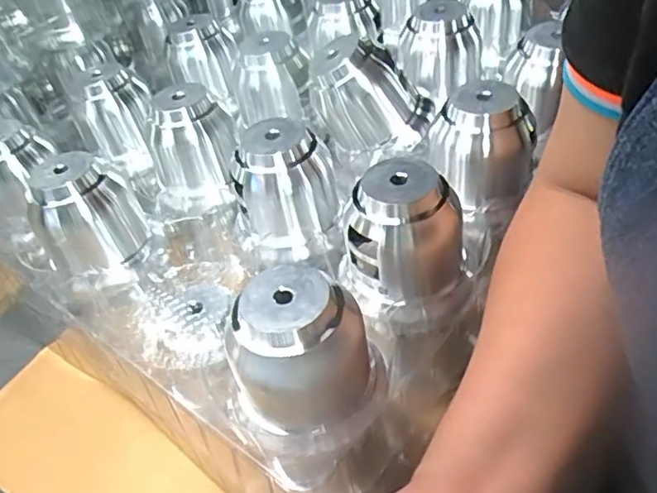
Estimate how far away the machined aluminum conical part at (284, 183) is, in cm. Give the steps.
Edge pixels: (281, 118), (281, 247)
Real size ~ 9.3 cm
Size in the image = 247 - 118 = 129 px
Focal length ~ 580 px
Depth = focal length * real size / size in the image = 580 * 9.3 / 129 = 41.8 cm
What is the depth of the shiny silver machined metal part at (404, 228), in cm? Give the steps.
Edge pixels: (403, 157), (403, 300)
Real size ~ 8.9 cm
Size in the image = 300 - 157 = 143 px
Depth = focal length * real size / size in the image = 580 * 8.9 / 143 = 36.1 cm
